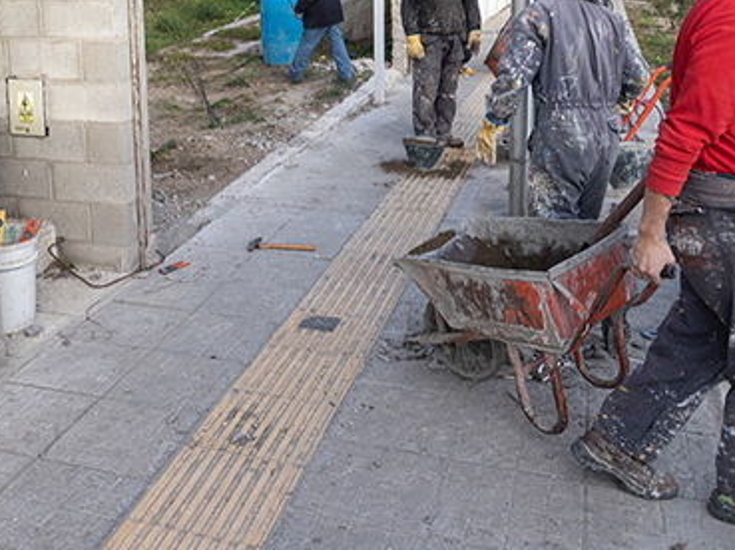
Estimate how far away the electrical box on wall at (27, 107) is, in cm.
628.5
